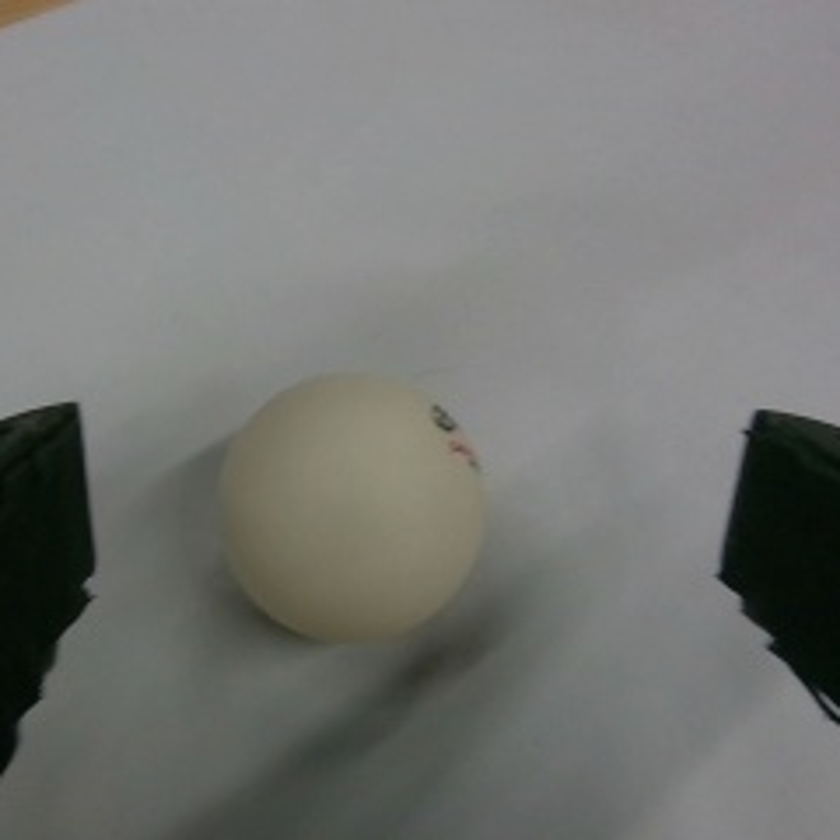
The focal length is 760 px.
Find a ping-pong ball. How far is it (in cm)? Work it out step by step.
Pixel: (351, 505)
Endpoints: (353, 372), (353, 642)
Size in pixels = 642 − 372 = 270 px
True size ≈ 3.7 cm
Distance from the camera = focal length × true size / size in pixels = 760 × 3.7 / 270 = 10.4 cm
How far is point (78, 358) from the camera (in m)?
0.145
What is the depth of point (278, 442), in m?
0.100
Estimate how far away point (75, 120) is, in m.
0.175
